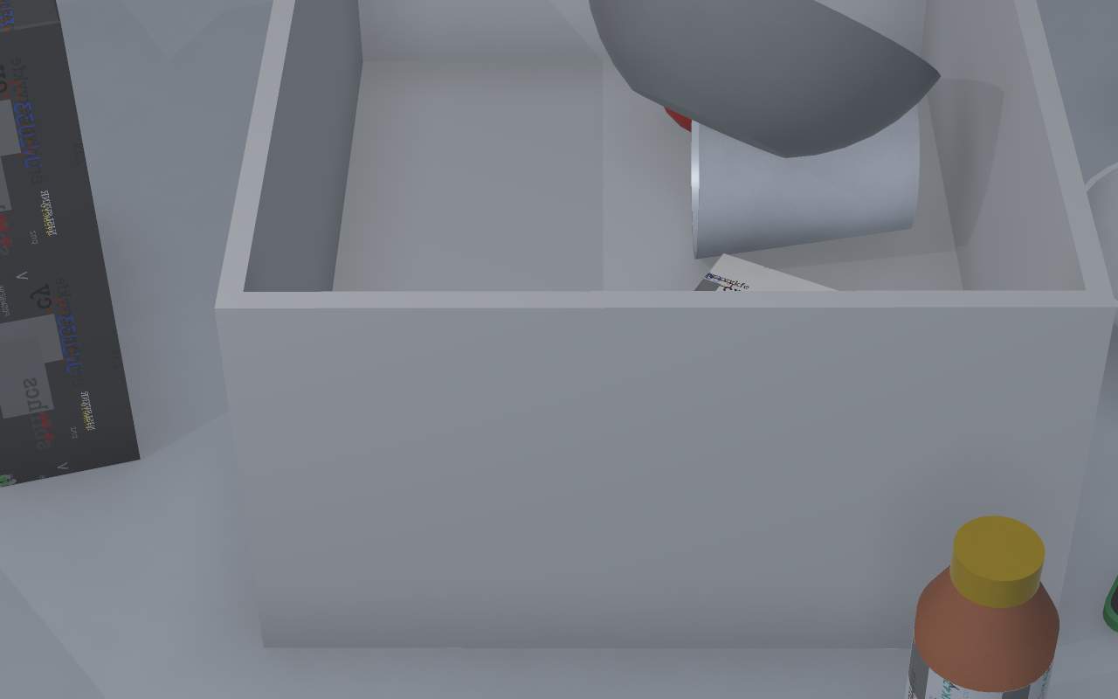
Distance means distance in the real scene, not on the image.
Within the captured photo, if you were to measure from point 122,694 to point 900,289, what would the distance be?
0.391m

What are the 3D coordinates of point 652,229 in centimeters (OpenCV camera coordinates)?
(4.3, -5.6, 107.1)

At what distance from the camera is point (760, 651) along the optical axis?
88.1cm

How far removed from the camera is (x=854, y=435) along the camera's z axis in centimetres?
80.8

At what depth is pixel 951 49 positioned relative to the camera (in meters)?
1.069

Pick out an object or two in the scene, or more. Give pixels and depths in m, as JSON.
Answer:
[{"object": "bowl", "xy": [764, 69], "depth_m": 0.879}]

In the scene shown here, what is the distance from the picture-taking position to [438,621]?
874 mm

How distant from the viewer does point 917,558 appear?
2.783 feet

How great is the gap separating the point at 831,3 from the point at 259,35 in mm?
295

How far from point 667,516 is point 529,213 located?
28.0 cm

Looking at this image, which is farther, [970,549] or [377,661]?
[377,661]

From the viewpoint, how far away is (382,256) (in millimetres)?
1058

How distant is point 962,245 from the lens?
103.9 centimetres

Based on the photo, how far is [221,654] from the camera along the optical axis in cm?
88.3

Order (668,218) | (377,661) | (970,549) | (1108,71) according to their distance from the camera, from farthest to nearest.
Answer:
(1108,71) > (668,218) > (377,661) > (970,549)

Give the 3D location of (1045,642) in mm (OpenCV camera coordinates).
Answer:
(163, 98, 777)

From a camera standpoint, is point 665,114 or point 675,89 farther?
point 665,114

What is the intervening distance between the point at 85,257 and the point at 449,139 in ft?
0.911
